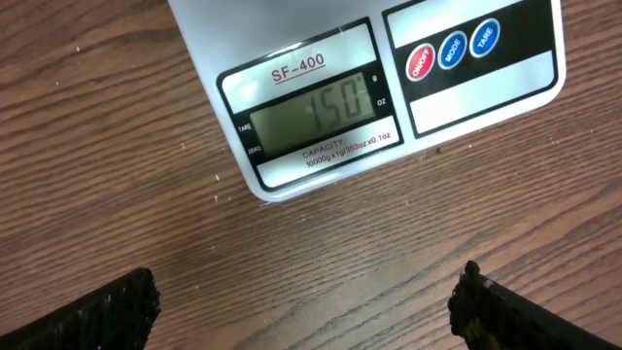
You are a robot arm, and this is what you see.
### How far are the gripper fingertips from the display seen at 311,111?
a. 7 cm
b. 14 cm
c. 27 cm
a. 7 cm

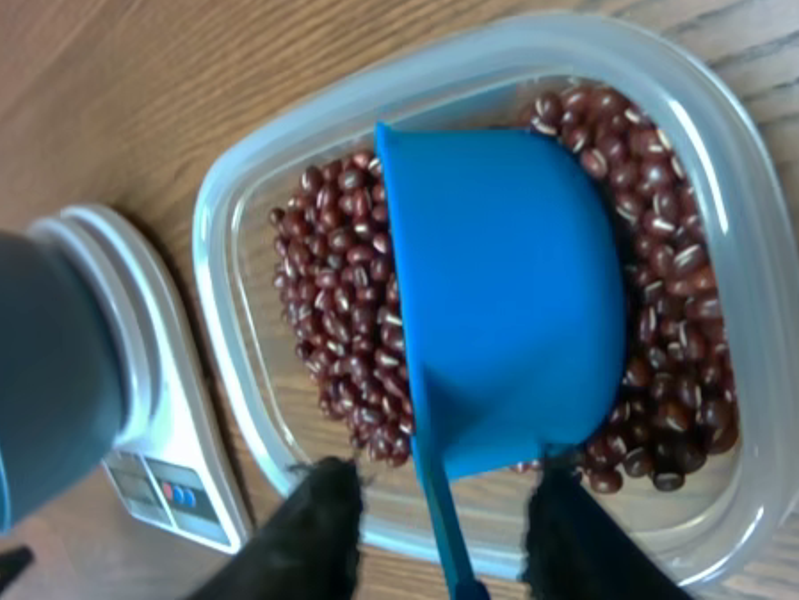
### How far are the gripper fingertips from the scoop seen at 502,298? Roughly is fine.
4 cm.

